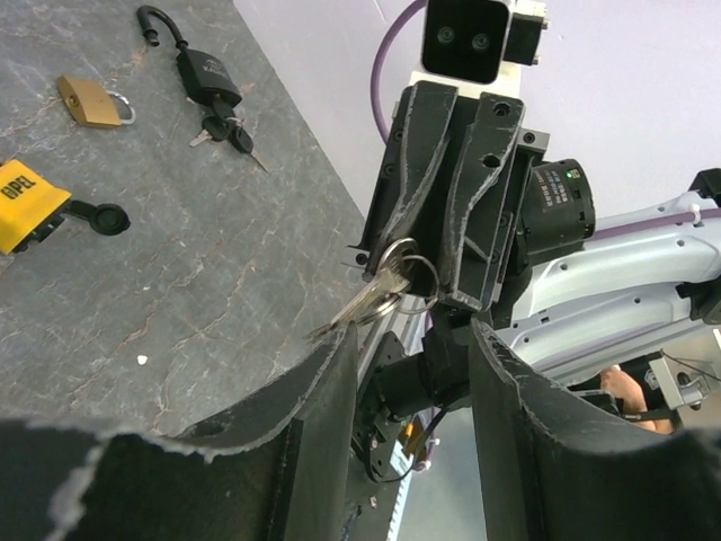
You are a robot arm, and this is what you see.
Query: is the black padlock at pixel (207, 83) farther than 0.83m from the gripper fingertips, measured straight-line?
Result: Nope
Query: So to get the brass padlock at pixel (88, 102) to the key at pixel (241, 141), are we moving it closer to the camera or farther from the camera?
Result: Farther
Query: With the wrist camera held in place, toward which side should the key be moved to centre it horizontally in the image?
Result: Right
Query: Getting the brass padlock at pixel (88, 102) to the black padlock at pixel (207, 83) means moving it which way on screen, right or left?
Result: Right
